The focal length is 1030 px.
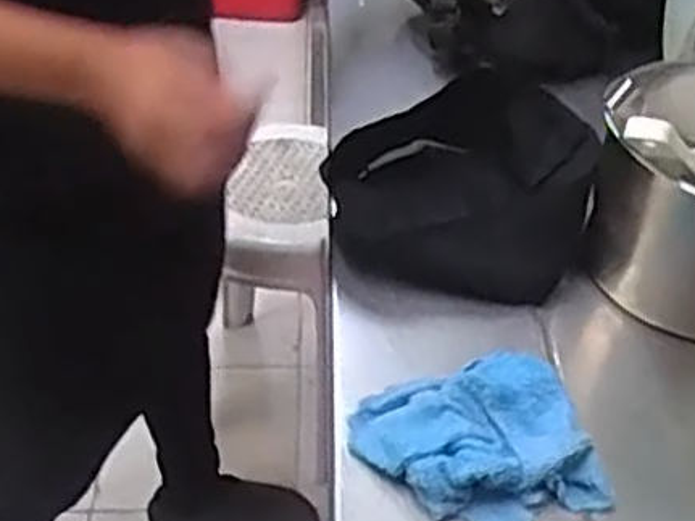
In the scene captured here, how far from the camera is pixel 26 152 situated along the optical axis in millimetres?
783

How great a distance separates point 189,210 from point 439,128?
0.24 metres

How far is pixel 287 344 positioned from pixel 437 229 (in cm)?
117.9

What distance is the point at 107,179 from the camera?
817 mm

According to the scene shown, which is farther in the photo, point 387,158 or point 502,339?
point 387,158

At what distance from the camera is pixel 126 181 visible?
83.0cm

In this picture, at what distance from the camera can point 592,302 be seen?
74.0 cm

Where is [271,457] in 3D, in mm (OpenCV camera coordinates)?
(-131, 343, 1790)

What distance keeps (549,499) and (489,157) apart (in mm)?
335

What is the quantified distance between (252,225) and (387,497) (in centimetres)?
82.2

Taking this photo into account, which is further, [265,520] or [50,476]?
[265,520]

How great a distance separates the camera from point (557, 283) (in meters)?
0.72

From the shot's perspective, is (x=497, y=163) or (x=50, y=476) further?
(x=50, y=476)

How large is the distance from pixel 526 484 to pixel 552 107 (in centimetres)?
32.3

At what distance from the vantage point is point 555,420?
0.59 metres

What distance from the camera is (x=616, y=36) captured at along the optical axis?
38.07 inches

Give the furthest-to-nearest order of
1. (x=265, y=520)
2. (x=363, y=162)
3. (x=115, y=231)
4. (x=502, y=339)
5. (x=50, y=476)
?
1. (x=265, y=520)
2. (x=50, y=476)
3. (x=115, y=231)
4. (x=363, y=162)
5. (x=502, y=339)

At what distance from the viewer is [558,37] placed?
96.1 cm

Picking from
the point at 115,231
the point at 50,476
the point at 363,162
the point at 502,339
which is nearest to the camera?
the point at 502,339

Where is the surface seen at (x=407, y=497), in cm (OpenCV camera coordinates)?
(3.4, 13.3, 57.3)

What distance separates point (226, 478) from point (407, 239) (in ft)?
2.96

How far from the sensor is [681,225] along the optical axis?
0.67 meters

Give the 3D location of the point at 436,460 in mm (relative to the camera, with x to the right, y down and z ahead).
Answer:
(49, 110, 561)
